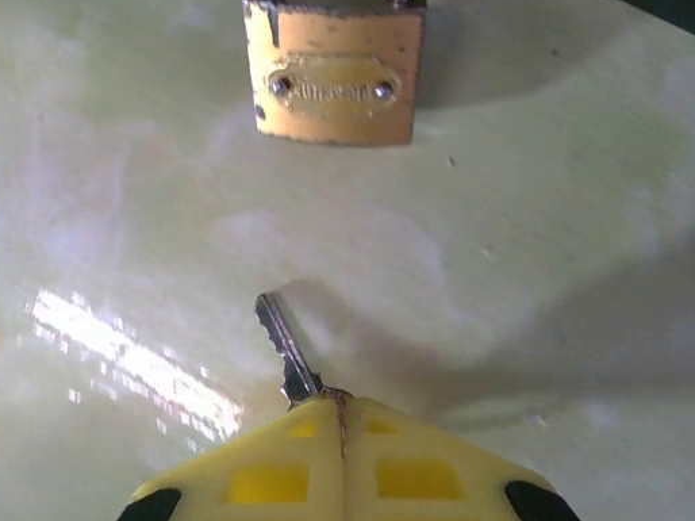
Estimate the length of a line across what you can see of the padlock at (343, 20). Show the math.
Physical span ≈ 2.9 cm
Opposite edges: (245, 20), (423, 20)
Span in the image = 423 - 245 = 178 px
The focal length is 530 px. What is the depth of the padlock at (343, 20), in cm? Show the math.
Distance from the camera = focal length × physical span / span in the image = 530 × 2.9 / 178 = 8.6 cm
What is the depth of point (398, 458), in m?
0.07
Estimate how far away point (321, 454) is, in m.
0.07
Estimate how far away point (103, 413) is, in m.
0.11
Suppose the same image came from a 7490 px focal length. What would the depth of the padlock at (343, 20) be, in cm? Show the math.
Distance from the camera = focal length × physical span / span in the image = 7490 × 2.9 / 178 = 122.0 cm
